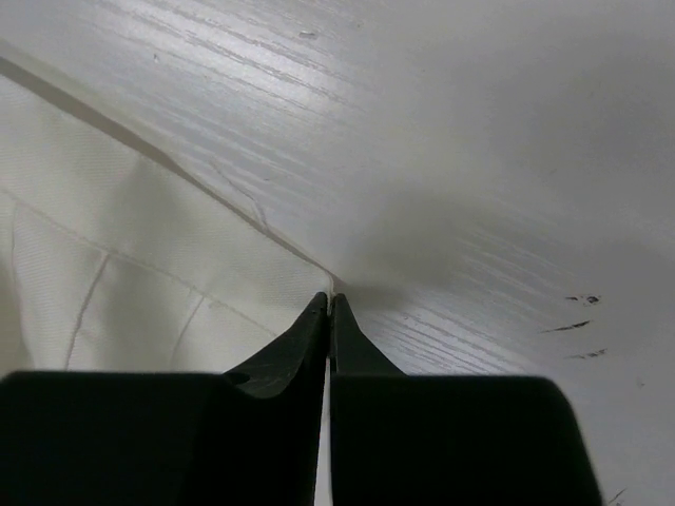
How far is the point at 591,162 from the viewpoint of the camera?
12.5 cm

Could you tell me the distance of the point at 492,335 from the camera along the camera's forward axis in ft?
0.489

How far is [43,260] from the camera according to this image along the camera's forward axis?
0.159 m

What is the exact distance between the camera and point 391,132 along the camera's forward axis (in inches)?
5.06

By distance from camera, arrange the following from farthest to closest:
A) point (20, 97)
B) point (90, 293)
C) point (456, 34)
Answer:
point (90, 293) > point (20, 97) > point (456, 34)

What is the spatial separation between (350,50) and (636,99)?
0.084 m

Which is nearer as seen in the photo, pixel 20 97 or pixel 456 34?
pixel 456 34

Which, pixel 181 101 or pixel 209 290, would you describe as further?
pixel 209 290

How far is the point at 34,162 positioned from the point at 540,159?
6.73 inches

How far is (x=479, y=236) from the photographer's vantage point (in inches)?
5.39

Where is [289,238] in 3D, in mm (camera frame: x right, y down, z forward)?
(-20, -4, 145)

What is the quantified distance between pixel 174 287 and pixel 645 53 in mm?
169

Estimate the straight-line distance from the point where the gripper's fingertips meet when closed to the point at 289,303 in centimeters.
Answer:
1.6

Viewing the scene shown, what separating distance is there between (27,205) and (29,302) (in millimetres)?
44

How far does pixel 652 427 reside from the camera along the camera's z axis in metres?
0.155

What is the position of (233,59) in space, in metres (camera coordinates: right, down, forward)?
(-0.035, -0.059, 0.126)

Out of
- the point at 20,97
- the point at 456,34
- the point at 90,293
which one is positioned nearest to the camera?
the point at 456,34

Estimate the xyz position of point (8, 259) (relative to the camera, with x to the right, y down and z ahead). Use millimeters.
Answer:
(-134, 4, 162)

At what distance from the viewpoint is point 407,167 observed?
13.2cm

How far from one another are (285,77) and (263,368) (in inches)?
3.49

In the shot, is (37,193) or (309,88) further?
(37,193)

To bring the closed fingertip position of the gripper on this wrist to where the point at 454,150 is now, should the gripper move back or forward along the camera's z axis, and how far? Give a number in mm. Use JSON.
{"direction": "back", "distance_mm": 21}

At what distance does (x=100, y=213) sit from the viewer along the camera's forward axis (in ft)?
0.486

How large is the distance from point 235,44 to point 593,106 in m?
0.108

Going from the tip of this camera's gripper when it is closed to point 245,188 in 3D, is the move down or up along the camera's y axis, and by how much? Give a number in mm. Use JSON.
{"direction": "up", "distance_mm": 40}

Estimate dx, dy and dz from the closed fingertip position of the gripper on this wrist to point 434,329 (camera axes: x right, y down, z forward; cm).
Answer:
(3.8, 1.0, 0.2)

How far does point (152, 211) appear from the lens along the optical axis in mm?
146
